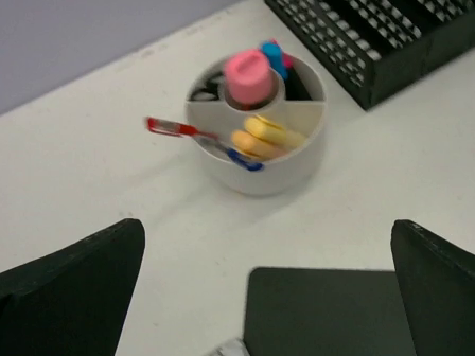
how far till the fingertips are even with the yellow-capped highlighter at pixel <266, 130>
Around 187 millimetres
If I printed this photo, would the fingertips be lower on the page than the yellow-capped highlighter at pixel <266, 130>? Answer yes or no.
Yes
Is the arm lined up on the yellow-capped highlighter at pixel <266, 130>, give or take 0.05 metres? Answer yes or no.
No
